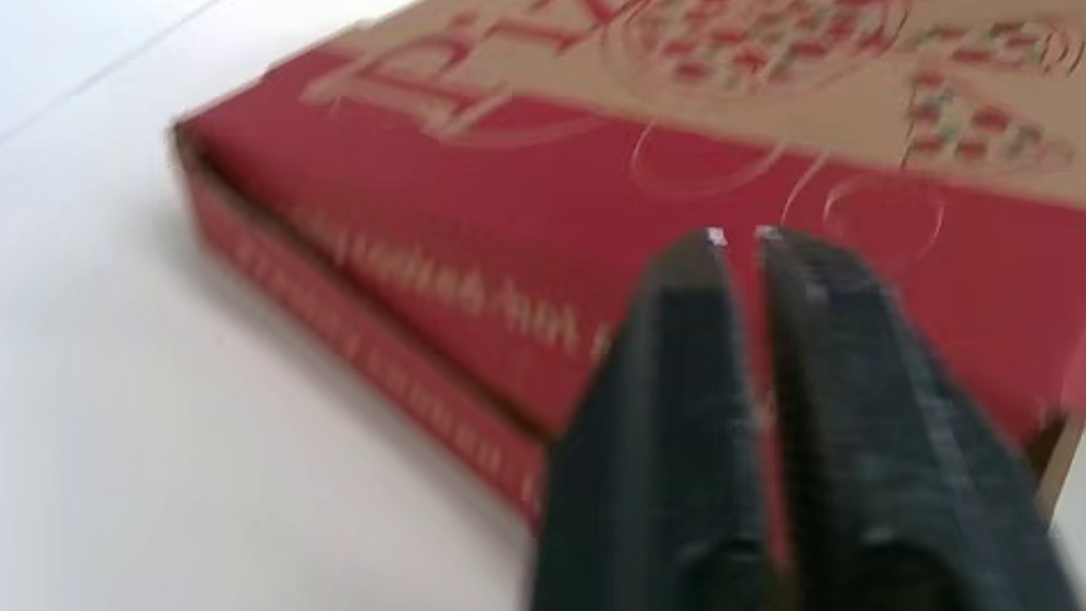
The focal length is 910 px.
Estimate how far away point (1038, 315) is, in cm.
12.9
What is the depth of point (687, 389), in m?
0.07
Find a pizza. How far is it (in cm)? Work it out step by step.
Position in the image: (763, 21)
Endpoints: (615, 28), (904, 18)
Size in the image = sqrt((904 - 615)^2 + (28 - 18)^2) = 289 px
Physical size: about 7.4 cm
Depth = focal length * physical size / size in the image = 910 * 7.4 / 289 = 23.3 cm
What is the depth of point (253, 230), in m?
0.22
